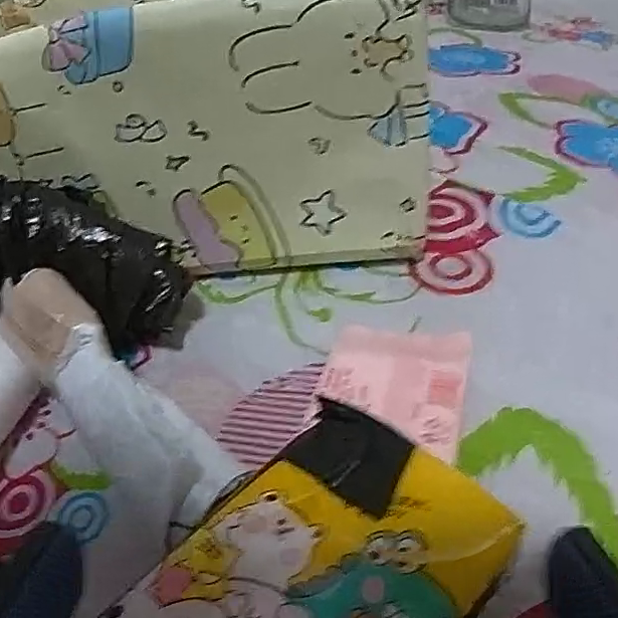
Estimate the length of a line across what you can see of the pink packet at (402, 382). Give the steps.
Real size ≈ 3.9 cm
Endpoints: (326, 361), (463, 399)
Size in pixels = √((463 - 326)² + (399 - 361)²) = 142 px
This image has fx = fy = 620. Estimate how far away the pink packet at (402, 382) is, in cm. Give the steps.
Depth = focal length × real size / size in pixels = 620 × 3.9 / 142 = 17.0 cm
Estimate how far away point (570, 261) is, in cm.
20.9
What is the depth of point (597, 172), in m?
0.26
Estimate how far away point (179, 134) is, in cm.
17.6
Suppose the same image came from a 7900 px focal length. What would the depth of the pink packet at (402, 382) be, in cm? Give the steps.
Depth = focal length × real size / size in pixels = 7900 × 3.9 / 142 = 217.0 cm
